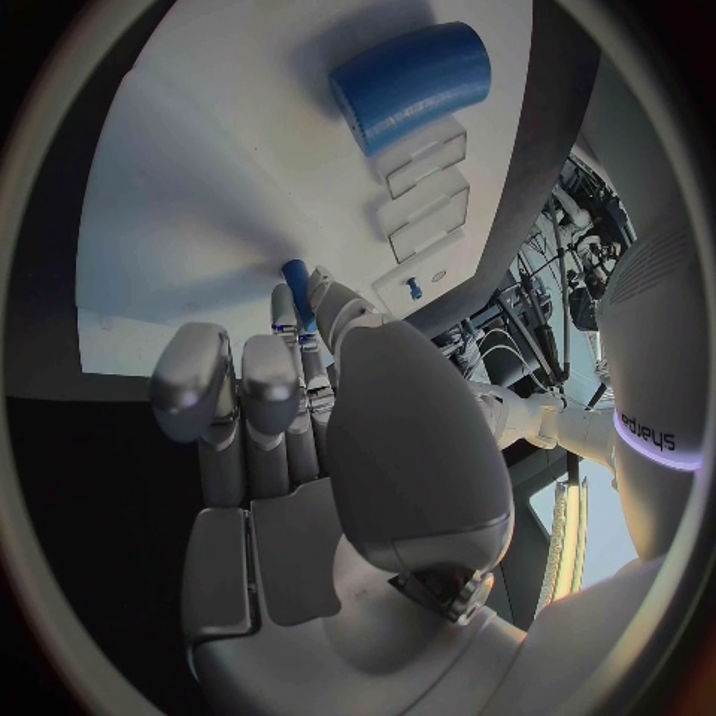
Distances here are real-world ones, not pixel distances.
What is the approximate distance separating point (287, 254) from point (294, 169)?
5.1 cm

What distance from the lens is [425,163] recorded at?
9.3 cm

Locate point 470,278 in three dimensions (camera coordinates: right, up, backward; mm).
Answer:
(221, 120, -327)

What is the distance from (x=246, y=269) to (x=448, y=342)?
179.7cm

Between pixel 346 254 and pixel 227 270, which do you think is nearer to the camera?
pixel 227 270

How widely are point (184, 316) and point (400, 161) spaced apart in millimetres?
170

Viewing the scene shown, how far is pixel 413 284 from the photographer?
22.2 cm

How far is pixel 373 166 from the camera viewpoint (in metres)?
0.098

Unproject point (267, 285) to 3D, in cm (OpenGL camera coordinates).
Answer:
(-6.6, 4.5, -14.2)

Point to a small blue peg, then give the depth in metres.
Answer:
(299, 285), 0.119 metres

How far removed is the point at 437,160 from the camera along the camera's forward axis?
92 mm

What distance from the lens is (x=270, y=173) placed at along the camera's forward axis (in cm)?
7.9

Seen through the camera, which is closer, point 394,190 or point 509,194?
point 394,190

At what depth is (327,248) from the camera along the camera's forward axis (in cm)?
14.1

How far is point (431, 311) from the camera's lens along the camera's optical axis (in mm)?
398

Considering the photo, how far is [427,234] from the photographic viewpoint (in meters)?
0.144

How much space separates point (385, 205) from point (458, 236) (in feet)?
0.364

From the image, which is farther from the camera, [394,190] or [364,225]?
[364,225]
